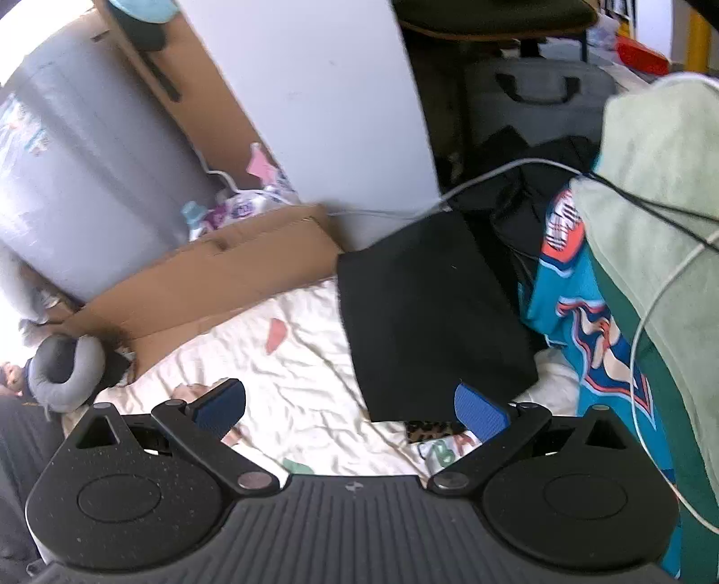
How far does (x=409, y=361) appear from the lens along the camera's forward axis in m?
0.48

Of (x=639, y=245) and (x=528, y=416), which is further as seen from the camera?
(x=639, y=245)

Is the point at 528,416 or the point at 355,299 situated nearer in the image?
the point at 528,416

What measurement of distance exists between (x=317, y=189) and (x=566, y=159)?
513mm

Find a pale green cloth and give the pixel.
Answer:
[661,202]

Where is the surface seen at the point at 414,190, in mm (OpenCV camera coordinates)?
(103, -209, 571)

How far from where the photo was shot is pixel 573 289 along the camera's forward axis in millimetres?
331

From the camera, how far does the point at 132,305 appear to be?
0.73 m

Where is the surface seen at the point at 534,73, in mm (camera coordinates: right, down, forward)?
(364, -480, 492)

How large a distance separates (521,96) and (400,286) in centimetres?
49.3

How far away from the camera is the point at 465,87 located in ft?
1.68

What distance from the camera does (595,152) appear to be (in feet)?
1.69

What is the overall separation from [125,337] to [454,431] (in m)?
0.95

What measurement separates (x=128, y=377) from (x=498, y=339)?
0.93 meters

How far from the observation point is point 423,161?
1.707 feet

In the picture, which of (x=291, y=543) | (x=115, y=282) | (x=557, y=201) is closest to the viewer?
(x=291, y=543)

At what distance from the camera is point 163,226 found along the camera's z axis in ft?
2.07

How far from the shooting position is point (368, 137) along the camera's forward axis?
46.9 cm
